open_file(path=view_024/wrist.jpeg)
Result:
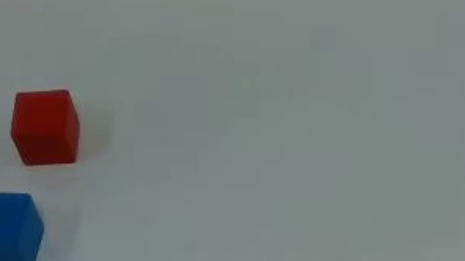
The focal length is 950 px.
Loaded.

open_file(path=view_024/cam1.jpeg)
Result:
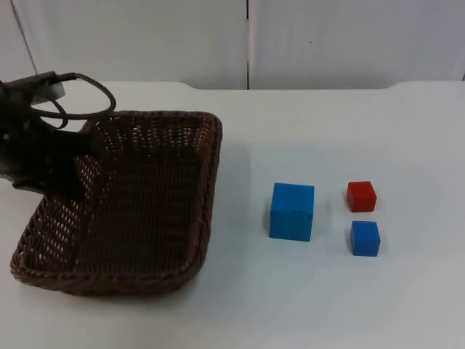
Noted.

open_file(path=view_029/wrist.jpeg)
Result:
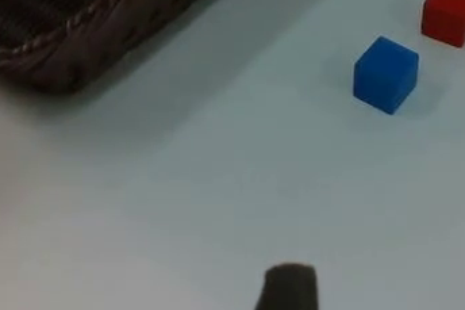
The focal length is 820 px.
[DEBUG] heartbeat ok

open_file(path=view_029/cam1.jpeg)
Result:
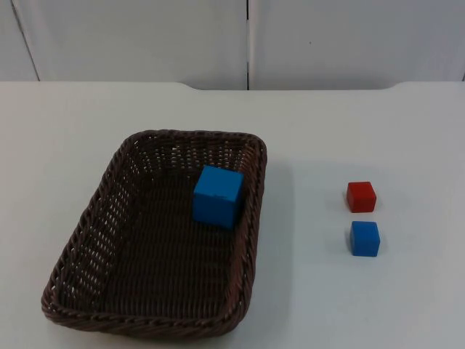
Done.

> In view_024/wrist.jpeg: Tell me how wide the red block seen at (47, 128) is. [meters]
0.039
